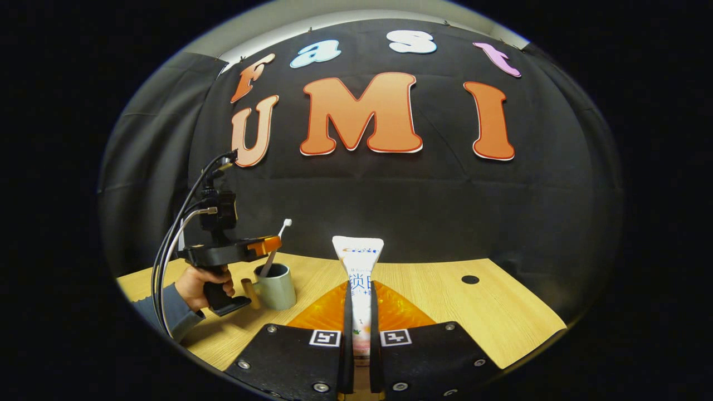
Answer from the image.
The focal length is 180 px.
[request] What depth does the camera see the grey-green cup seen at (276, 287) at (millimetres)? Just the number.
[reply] 277
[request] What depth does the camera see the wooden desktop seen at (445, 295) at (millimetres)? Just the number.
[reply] 319
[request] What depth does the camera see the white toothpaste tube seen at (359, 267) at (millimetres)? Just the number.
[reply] 146
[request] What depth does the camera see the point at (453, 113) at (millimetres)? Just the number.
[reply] 367
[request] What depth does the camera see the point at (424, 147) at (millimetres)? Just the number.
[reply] 413
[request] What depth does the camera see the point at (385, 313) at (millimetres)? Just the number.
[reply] 92
